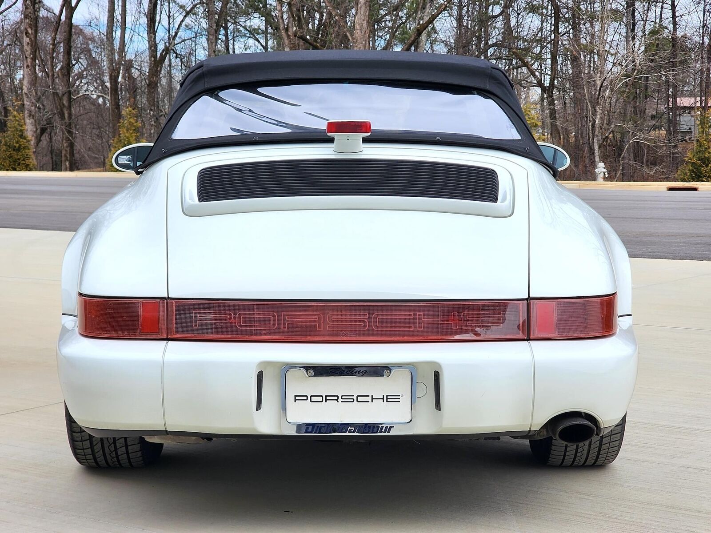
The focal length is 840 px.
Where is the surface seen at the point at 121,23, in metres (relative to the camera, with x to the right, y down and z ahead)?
(-12.51, -12.99, 44.94)

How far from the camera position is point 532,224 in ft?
8.02

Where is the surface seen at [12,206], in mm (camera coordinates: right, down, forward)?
(-7250, -1264, 17766)

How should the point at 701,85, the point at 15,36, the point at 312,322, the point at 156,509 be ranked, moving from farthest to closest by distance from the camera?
1. the point at 15,36
2. the point at 701,85
3. the point at 156,509
4. the point at 312,322

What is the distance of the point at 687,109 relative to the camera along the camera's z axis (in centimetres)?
3897

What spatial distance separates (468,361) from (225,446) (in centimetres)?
153

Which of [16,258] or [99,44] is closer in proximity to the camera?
[16,258]

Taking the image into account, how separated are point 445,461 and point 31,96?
38.3 m

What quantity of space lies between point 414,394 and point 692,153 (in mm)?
25328

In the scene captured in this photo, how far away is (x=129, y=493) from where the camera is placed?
2.93 m

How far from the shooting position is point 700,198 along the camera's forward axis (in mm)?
18891

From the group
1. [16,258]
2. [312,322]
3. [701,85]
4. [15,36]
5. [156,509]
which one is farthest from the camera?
[15,36]

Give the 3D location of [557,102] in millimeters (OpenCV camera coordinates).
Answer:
(9407, -7665, 39219)

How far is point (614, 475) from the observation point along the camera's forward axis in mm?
3148

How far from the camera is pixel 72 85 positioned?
162 ft

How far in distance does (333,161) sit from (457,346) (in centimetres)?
69

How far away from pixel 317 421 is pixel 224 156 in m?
0.89

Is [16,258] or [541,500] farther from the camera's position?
[16,258]

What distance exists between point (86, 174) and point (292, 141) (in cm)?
2914

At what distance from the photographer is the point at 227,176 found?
100 inches

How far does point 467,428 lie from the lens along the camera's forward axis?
92.6 inches

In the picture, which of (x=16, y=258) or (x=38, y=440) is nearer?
(x=38, y=440)

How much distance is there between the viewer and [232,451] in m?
3.41
